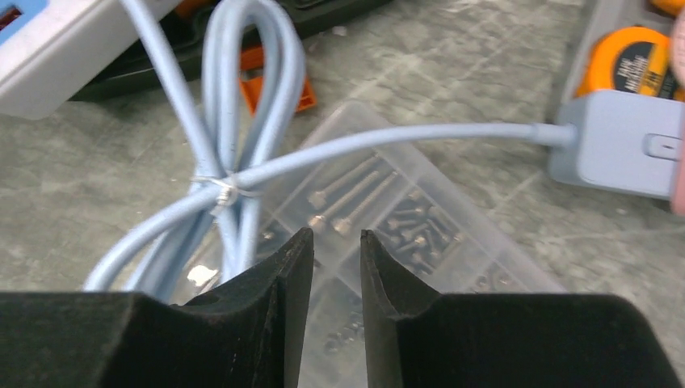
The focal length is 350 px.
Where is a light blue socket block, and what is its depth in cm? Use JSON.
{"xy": [612, 161], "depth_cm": 15.8}
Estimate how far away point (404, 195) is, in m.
0.205
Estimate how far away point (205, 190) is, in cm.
12.6
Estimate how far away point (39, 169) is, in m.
0.193
